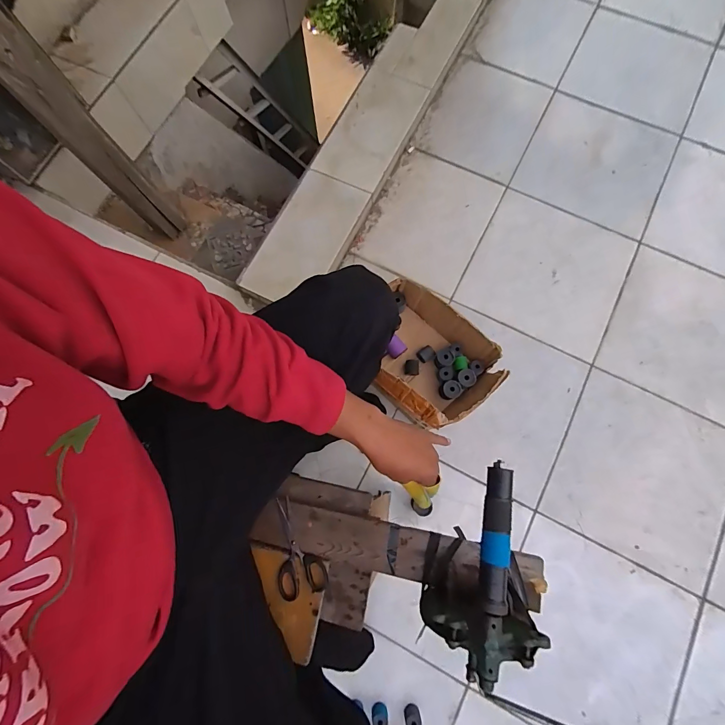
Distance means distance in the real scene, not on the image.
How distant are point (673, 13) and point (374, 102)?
107.7cm

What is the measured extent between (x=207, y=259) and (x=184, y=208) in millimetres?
244

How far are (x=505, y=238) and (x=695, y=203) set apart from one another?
0.573 m

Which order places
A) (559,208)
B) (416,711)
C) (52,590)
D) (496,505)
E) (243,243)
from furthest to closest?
(243,243) > (559,208) > (416,711) > (496,505) > (52,590)

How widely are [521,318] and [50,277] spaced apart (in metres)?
0.983

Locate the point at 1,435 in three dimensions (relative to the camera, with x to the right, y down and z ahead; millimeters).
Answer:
(-204, 41, 204)

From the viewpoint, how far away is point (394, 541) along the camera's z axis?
1.742ft

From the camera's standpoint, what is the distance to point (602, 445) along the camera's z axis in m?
0.897

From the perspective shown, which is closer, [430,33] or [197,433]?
[197,433]

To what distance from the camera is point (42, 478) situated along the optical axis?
0.240 meters

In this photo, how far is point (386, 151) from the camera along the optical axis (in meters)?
1.028

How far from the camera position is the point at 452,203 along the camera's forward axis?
1.065 meters

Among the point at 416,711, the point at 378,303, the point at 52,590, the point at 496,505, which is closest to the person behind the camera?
the point at 52,590

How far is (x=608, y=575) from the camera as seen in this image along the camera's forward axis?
83.3 centimetres

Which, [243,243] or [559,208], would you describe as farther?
[243,243]

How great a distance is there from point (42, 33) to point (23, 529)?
1.614 meters

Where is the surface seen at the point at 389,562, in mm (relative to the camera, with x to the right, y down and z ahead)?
(39, 290, 522)

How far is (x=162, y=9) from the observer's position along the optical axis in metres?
1.236

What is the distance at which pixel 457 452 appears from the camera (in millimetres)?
922

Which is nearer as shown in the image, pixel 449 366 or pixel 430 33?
pixel 449 366

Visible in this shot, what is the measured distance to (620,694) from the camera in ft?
2.517

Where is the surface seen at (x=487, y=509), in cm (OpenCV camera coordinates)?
(15.1, 17.7, 43.4)

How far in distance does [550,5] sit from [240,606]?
1.931 meters
